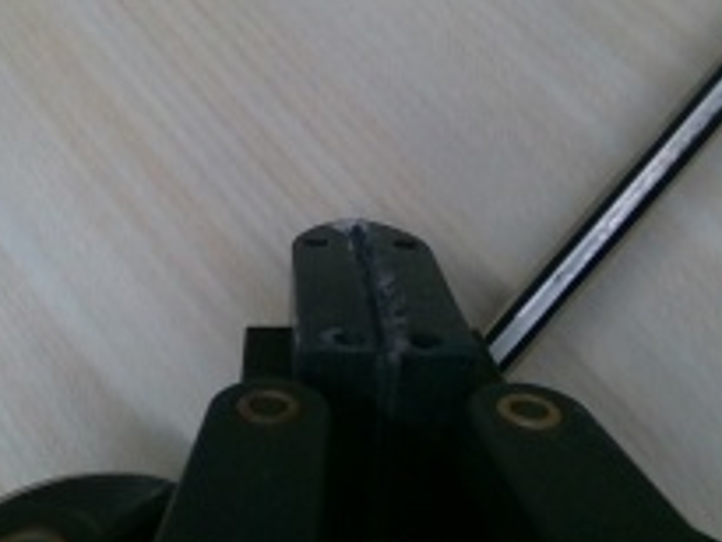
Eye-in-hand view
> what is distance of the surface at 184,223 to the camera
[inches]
4.7 inches or so.
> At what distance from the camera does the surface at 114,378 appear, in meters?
0.116 meters or so.
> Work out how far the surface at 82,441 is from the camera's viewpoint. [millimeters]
Maybe 115 millimeters.
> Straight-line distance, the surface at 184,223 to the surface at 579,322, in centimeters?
About 6.1 centimeters apart.
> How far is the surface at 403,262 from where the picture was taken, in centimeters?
It's roughly 8.8 centimeters from the lens.
